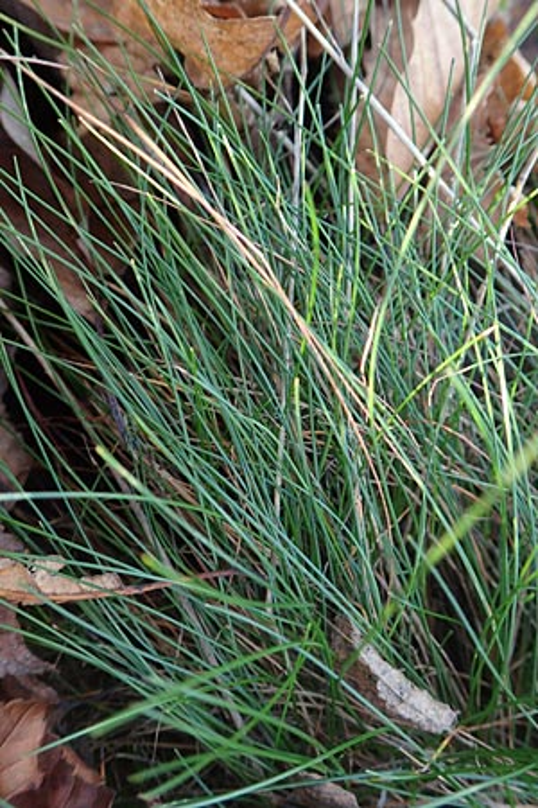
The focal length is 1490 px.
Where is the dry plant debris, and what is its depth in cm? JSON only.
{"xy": [388, 685], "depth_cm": 39.5}
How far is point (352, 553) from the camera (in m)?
0.406
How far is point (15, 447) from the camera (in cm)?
44.8
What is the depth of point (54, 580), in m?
0.387
